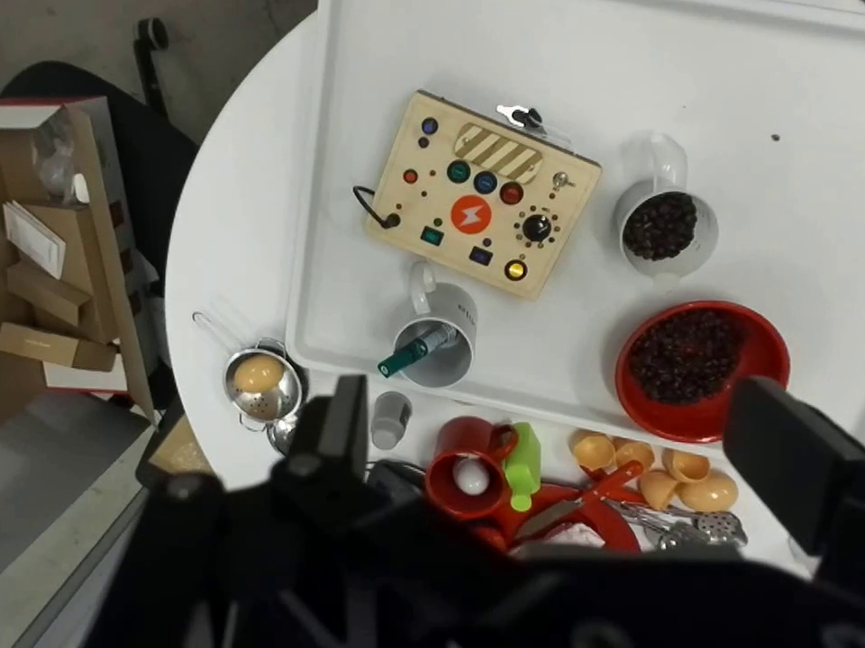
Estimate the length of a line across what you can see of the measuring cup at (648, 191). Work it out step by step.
Real size ≈ 14.7 cm
Edge pixels: (626, 145), (688, 274)
Size in the image = √((688 - 626)² + (274 - 145)²) = 143 px
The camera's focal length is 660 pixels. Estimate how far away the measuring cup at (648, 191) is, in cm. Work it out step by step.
Distance = focal length · real size / size in the image = 660 · 14.7 / 143 = 67.8 cm
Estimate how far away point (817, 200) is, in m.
0.636
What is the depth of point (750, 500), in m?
0.808
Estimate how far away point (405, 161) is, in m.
0.646
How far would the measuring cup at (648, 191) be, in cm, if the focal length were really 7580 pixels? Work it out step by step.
Distance = focal length · real size / size in the image = 7580 · 14.7 / 143 = 779.2 cm
